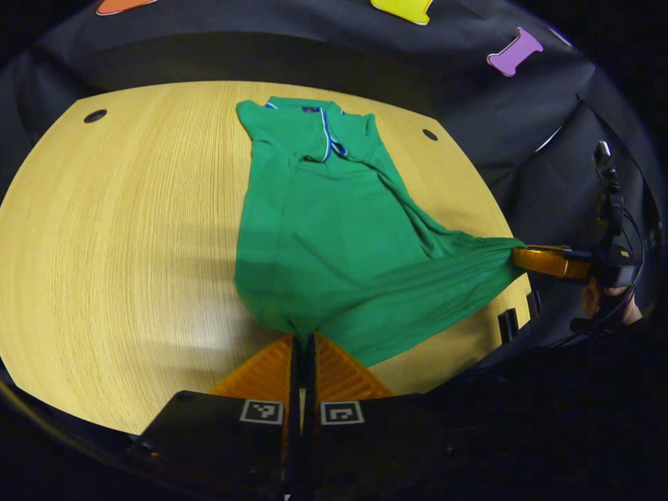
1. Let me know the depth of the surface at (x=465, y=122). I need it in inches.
19.4 inches
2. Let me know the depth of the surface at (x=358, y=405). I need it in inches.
2.6 inches
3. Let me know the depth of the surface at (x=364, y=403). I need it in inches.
2.7 inches
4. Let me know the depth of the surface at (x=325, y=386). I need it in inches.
3.4 inches
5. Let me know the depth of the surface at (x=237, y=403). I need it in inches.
2.4 inches
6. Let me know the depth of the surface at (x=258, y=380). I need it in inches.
3.4 inches
